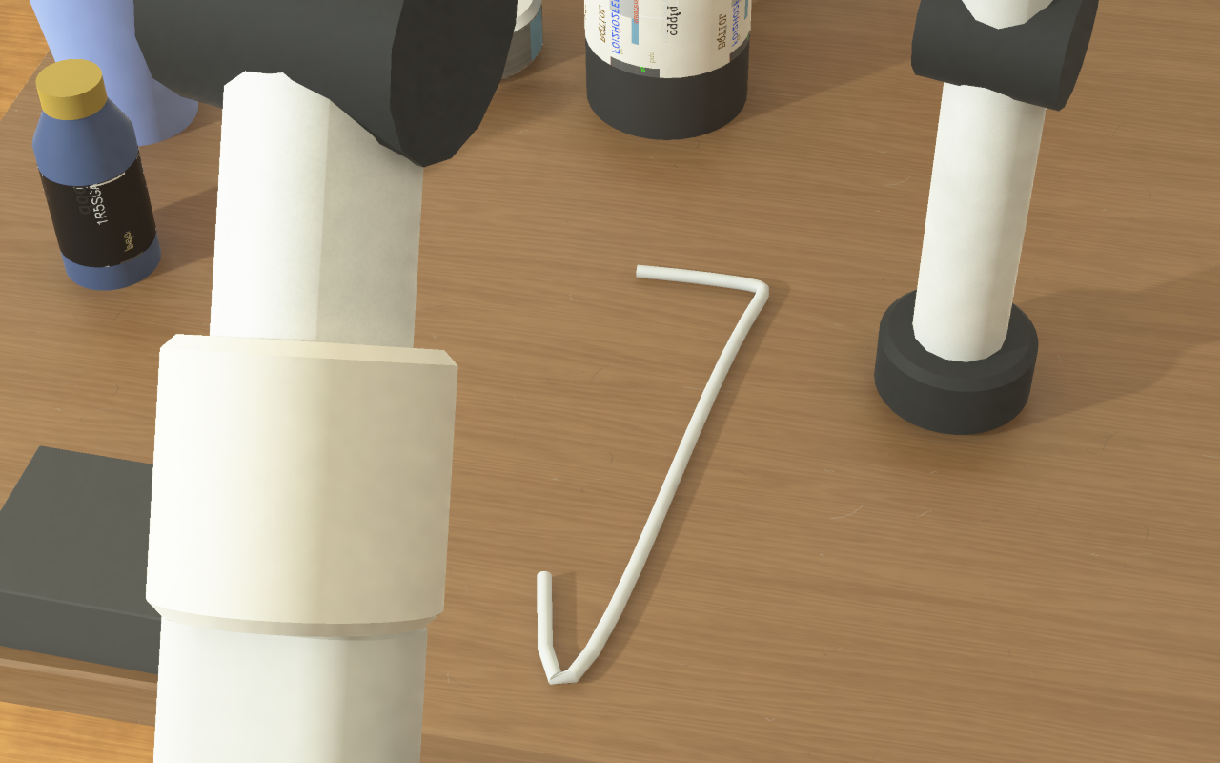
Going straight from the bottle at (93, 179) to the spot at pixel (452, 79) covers 56.3 cm.
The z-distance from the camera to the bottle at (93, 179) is 92.2 cm.
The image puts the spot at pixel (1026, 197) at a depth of 82.1 cm.
